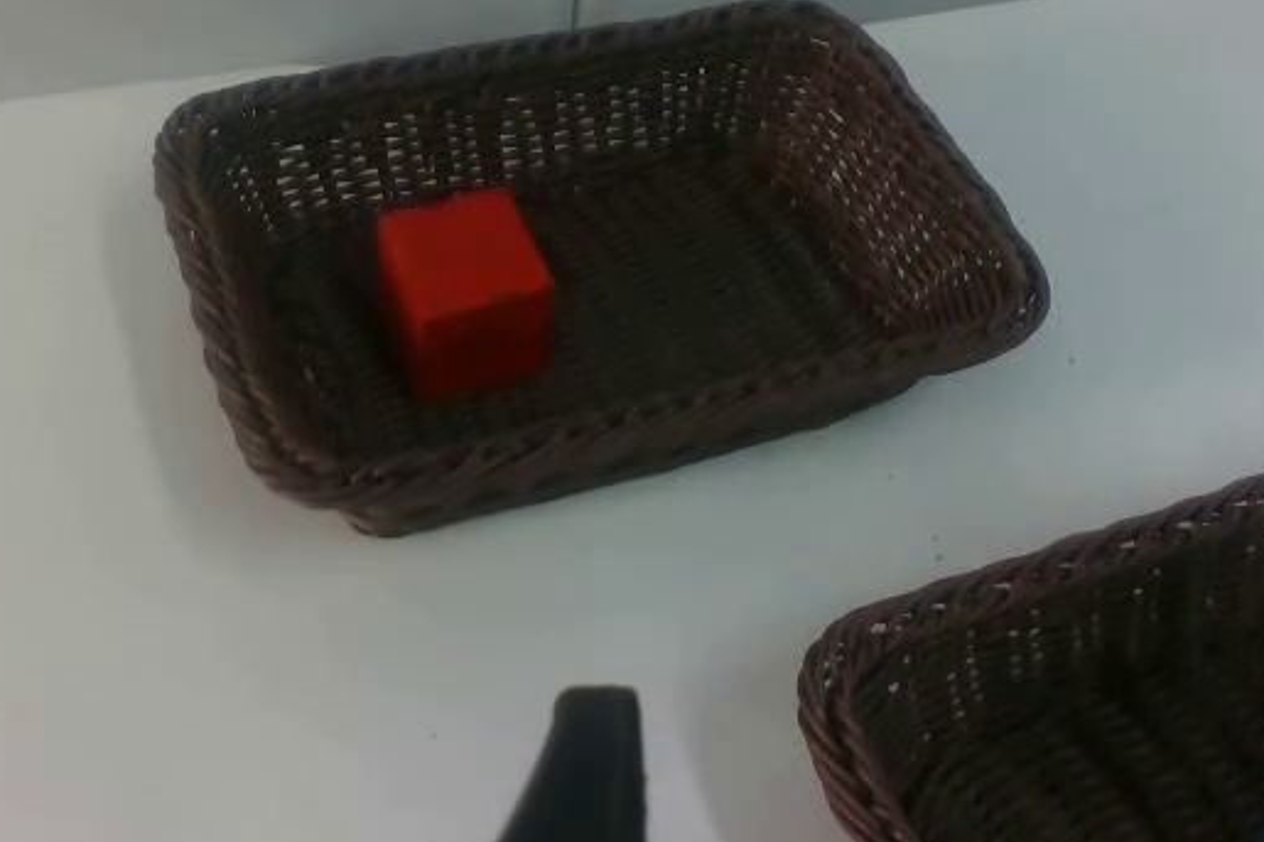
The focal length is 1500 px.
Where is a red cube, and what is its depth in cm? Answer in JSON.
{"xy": [470, 290], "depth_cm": 51.1}
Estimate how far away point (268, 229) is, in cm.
57.9
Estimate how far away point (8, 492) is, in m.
0.525
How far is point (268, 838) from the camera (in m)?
0.457
